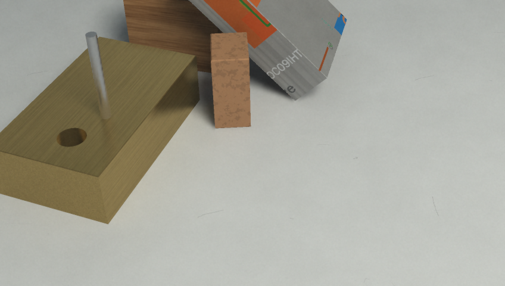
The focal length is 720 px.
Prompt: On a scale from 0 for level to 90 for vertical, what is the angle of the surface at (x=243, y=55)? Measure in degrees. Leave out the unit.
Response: 0

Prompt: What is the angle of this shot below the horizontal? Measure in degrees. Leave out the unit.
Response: 40

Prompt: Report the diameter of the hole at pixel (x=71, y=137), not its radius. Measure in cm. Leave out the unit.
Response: 1.9

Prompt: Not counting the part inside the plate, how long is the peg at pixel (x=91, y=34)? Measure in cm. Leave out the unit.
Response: 6.3

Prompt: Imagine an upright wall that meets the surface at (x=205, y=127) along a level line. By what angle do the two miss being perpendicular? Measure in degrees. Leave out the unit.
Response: 0

